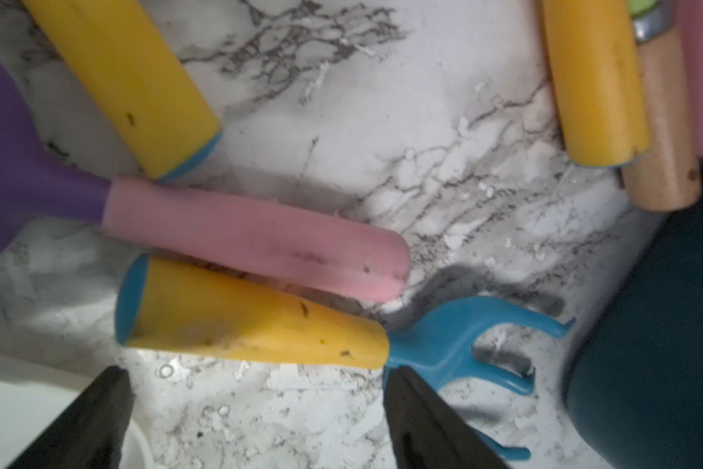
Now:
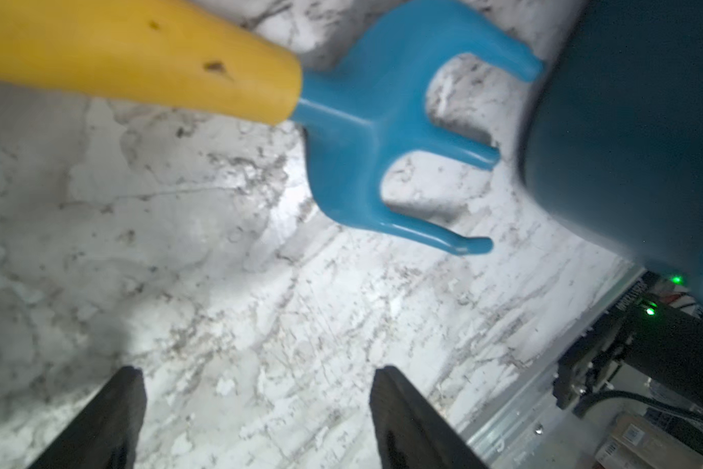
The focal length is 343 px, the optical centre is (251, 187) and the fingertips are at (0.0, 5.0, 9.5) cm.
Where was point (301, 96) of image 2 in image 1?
[388, 357]
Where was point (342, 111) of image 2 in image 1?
[413, 361]
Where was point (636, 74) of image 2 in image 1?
[654, 365]
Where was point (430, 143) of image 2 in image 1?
[482, 375]
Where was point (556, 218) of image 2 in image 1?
[596, 450]
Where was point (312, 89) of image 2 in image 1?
[394, 351]
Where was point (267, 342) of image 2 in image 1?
out of view
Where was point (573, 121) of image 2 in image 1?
[605, 382]
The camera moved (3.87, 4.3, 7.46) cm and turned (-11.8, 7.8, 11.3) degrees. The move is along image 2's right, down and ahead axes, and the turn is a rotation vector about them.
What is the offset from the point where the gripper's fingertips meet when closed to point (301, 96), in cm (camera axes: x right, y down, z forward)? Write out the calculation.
Match in image 1: (388, 357)
Lens distortion: small, but non-square pixels can throw off triangulation
Estimated depth ≈ 8.0 cm
Right of the camera = (x − centre x) × depth / focal length = (301 − 251) × 8.0 / 343 = 1.2 cm
Down from the camera = (y − centre y) × depth / focal length = (96 − 187) × 8.0 / 343 = -2.1 cm
From the fingertips = (right, down, depth) − fingertips = (1.2, -2.1, 8.0) − (0.0, 5.0, 9.5) = (1.2, -7.1, -1.5) cm
Between the fingers? no
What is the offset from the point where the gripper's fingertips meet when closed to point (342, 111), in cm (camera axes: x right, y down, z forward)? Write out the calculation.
Match in image 1: (413, 361)
Lens distortion: small, but non-square pixels can throw off triangulation
Estimated depth ≈ 8.6 cm
Right of the camera = (x − centre x) × depth / focal length = (342 − 251) × 8.6 / 343 = 2.3 cm
Down from the camera = (y − centre y) × depth / focal length = (111 − 187) × 8.6 / 343 = -1.9 cm
From the fingertips = (right, down, depth) − fingertips = (2.3, -1.9, 8.6) − (0.0, 5.0, 9.5) = (2.3, -6.9, -0.9) cm
Between the fingers? no
